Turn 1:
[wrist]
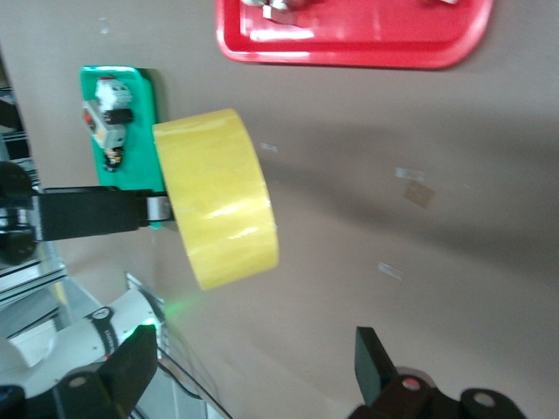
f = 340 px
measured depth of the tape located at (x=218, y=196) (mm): 215
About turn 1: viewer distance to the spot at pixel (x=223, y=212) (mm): 216
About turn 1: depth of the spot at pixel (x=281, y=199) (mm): 523
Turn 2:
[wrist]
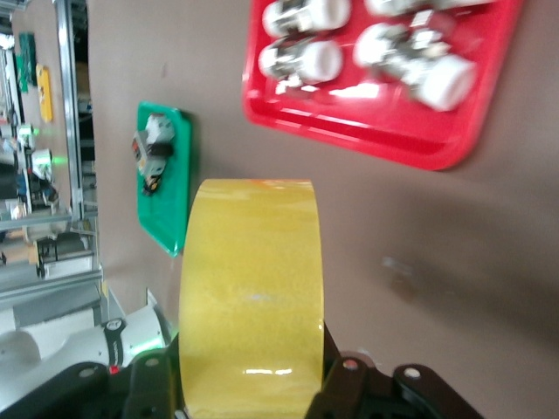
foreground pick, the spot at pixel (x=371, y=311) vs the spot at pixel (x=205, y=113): spot at pixel (x=371, y=311)
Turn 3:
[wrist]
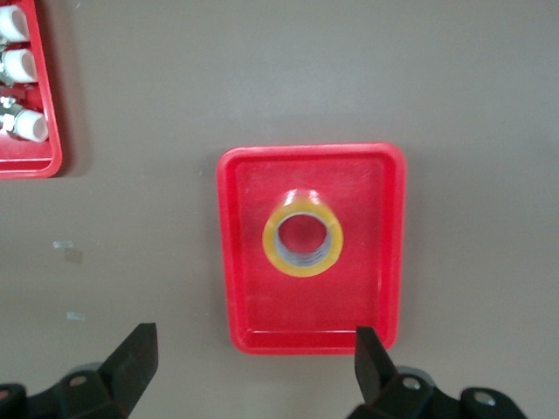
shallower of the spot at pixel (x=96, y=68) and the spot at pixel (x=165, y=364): spot at pixel (x=96, y=68)
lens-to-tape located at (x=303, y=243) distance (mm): 528
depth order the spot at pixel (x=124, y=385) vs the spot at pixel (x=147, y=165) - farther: spot at pixel (x=147, y=165)
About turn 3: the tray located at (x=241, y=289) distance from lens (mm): 543
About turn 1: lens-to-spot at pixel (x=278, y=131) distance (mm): 487
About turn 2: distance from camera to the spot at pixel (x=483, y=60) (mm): 260
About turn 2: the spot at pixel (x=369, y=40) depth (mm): 312
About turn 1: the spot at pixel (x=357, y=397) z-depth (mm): 547
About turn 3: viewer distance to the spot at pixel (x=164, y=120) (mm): 494
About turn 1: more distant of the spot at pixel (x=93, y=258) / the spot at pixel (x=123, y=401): spot at pixel (x=93, y=258)
